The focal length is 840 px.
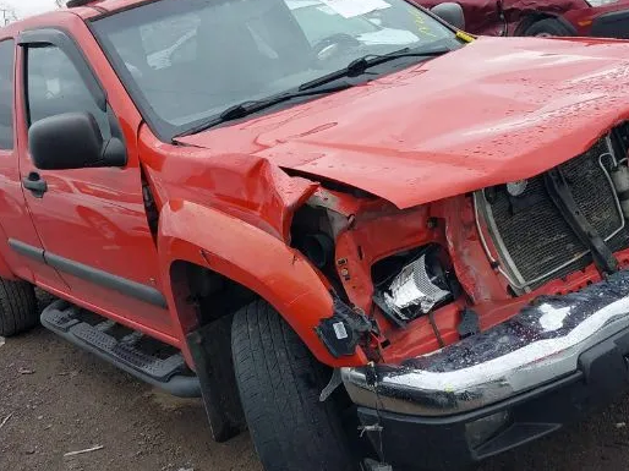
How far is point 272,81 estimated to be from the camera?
11.1 ft

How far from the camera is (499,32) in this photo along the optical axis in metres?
9.05

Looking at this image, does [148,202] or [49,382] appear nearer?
[148,202]

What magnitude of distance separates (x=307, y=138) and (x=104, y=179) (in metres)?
1.05

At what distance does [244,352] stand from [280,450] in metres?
0.32

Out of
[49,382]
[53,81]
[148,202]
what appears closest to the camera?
[148,202]

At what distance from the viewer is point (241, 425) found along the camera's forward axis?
3.17 m

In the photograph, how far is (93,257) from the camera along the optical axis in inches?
146

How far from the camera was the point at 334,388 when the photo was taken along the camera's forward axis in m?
2.47

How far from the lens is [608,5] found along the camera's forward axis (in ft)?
27.5

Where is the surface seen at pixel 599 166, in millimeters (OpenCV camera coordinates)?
(971, -234, 2842)

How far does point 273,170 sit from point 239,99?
3.01 ft

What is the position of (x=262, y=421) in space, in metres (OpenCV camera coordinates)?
(-0.16, 0.57, 2.57)

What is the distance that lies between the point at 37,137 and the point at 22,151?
1.13 meters

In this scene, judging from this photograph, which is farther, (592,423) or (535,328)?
(592,423)

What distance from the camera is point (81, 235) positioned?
12.2 feet

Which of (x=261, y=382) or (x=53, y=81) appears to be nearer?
(x=261, y=382)

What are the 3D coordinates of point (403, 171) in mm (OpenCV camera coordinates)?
(238, -170, 2252)

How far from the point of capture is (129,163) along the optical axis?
125 inches

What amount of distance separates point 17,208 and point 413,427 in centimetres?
276

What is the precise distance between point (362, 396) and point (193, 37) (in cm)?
182

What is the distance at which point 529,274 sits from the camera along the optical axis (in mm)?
2617

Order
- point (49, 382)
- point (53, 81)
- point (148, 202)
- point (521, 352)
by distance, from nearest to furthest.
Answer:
point (521, 352) < point (148, 202) < point (53, 81) < point (49, 382)
